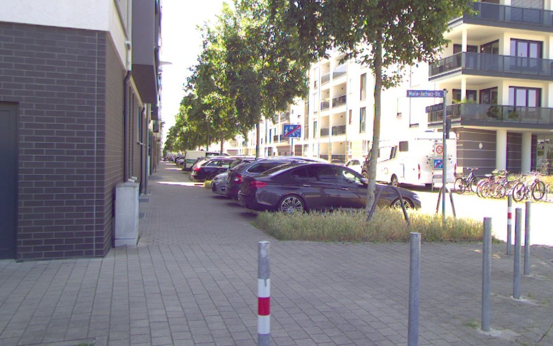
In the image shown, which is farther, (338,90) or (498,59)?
(338,90)

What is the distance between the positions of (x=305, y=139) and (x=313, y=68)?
8353 millimetres

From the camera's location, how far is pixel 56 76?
5.97m

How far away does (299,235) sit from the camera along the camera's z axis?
824 centimetres

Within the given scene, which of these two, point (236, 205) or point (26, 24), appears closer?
point (26, 24)

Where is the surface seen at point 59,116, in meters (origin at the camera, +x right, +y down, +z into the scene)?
(-2.90, -0.73, 6.06)

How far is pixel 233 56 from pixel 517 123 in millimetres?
17973

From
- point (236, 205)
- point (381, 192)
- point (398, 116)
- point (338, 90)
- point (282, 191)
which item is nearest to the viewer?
point (282, 191)

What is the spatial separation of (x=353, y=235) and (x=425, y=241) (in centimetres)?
130

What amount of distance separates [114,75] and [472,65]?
27.6 m

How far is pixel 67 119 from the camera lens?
6.03m

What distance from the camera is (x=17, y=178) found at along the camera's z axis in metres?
5.92

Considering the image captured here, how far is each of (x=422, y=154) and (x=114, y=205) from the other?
704 inches

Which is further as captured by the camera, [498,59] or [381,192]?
[498,59]

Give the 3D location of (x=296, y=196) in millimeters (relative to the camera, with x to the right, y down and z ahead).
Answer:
(484, 552, 11054)

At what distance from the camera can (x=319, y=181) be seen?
1119 centimetres

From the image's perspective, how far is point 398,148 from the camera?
23.4 m

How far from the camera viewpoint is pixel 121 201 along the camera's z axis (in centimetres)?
726

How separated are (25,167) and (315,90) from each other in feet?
157

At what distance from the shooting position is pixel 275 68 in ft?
67.0

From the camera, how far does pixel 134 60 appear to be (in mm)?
9354

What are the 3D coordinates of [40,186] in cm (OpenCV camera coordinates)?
(-309, 17, 597)

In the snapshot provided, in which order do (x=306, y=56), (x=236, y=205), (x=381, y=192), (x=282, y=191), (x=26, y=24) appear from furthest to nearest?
(x=236, y=205), (x=381, y=192), (x=282, y=191), (x=306, y=56), (x=26, y=24)
